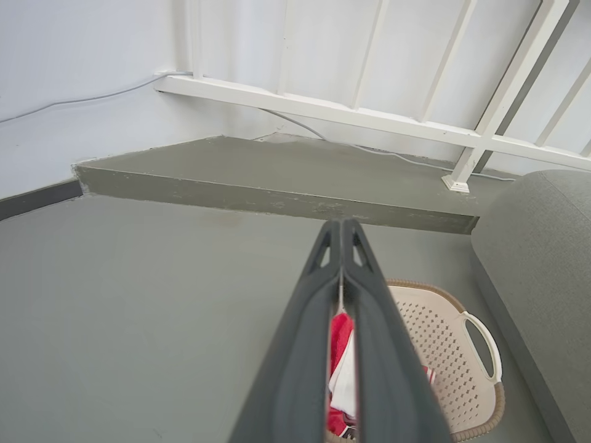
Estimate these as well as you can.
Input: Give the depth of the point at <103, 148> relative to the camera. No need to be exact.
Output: about 0.73 m
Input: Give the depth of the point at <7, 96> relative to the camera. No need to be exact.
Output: about 0.55 m
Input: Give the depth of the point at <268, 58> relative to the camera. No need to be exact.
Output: about 0.86 m
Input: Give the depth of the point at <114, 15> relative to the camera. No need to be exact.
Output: about 0.58 m
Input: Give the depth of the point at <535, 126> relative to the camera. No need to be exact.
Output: about 0.94 m
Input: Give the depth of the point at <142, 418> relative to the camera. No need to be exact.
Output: about 0.44 m
